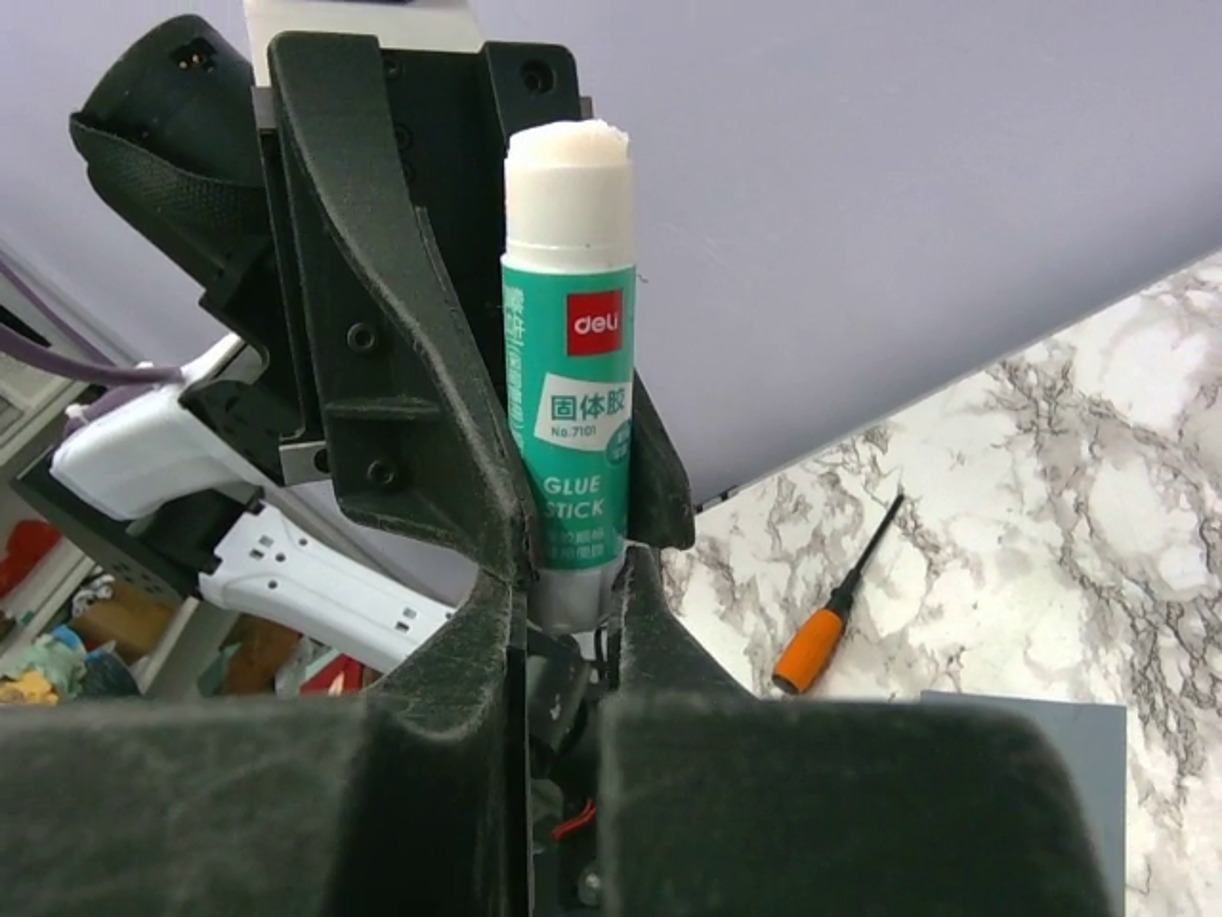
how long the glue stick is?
7.7 centimeters
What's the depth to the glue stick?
10.1 centimeters
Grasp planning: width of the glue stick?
1.9 centimeters
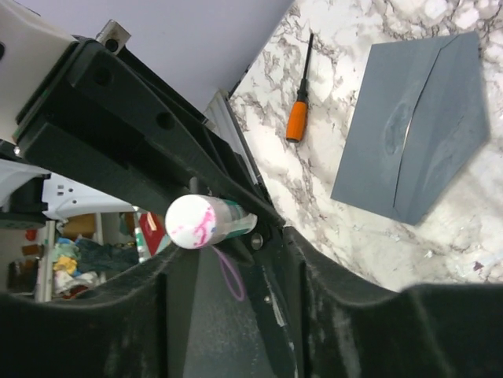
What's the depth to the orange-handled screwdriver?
49.4 centimeters
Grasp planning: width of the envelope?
16.6 centimeters
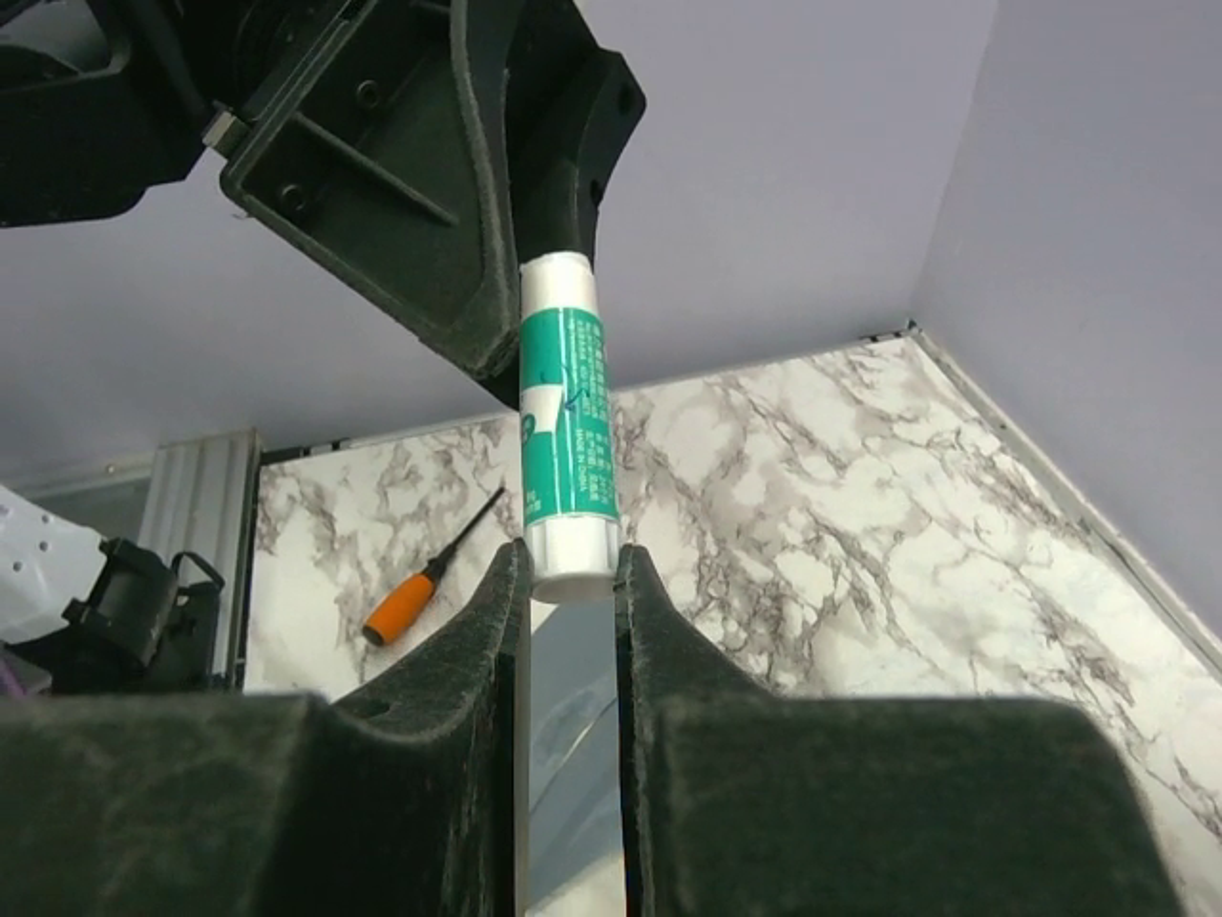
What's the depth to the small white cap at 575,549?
13.5 centimeters
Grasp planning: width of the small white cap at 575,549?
1.5 centimeters
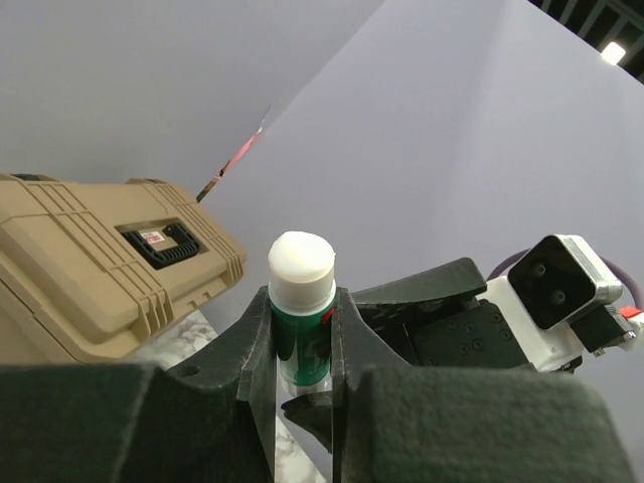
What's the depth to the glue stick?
10.6 centimeters
